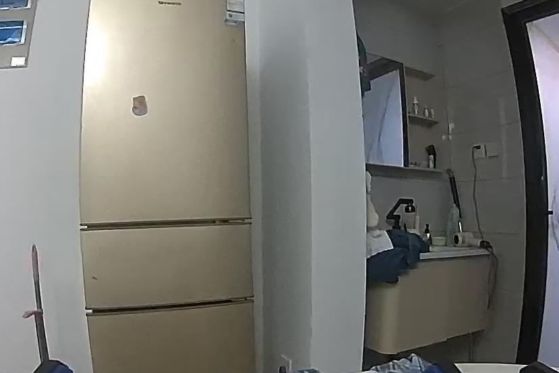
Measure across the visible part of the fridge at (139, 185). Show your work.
Physical size: about 51.5 cm
Endpoints: (80, 188), (248, 182)
Size in pixels = sqrt((248 - 80)^2 + (188 - 182)^2) = 168 px
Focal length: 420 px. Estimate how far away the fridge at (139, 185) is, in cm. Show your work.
Distance = focal length * physical size / size in pixels = 420 * 51.5 / 168 = 128.8 cm
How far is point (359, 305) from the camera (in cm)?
155.6
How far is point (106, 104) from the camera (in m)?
1.13
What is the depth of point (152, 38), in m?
1.16
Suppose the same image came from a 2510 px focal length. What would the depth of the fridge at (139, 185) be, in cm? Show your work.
Distance = focal length * physical size / size in pixels = 2510 * 51.5 / 168 = 769.4 cm
